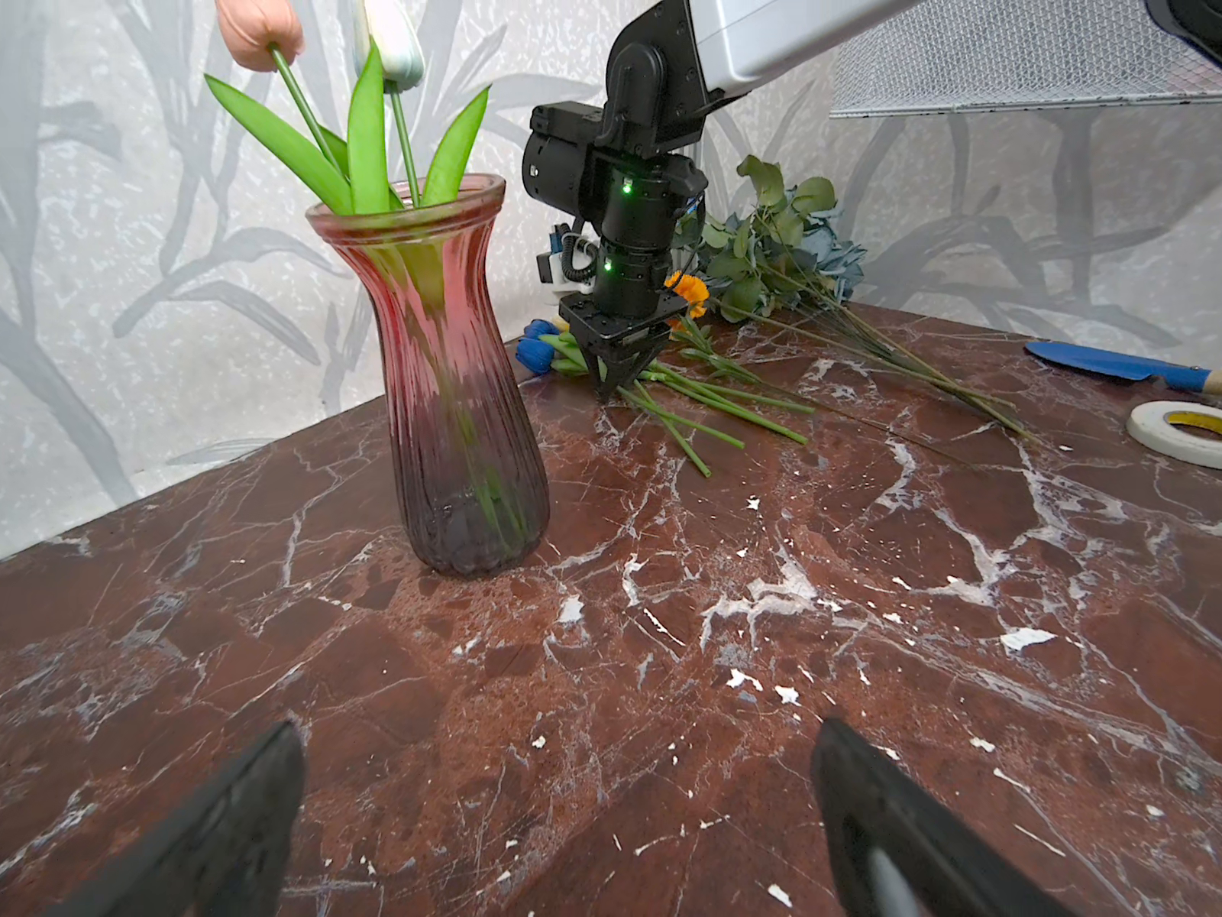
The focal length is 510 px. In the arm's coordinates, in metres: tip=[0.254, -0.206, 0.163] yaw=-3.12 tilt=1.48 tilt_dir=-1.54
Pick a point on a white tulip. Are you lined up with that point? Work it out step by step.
White tulip: at (408, 68)
Where the gripper would land, going straight down: below the image
Gap right in the image ~ -0.062 m
Gap up in the image ~ 0.279 m
Image right, in the arm's axes = (cos(yaw), sin(yaw)) = (cos(-3.12), sin(-3.12)) = (-1.000, -0.022)
Image up, in the arm's axes = (-sin(yaw), cos(yaw)) = (0.022, -1.000)
Move = gap right * image right + gap up * image up = -0.062 * (-1.000, -0.022) + 0.279 * (0.022, -1.000) = (0.068, -0.278) m
Goal = tip + move = (0.254, -0.206) + (0.068, -0.278) = (0.322, -0.484) m
Length of the move = sqrt(0.068**2 + (-0.278)**2) = 0.286 m
Lined up (within 0.02 m)? 0.286 >= 0.02, so no
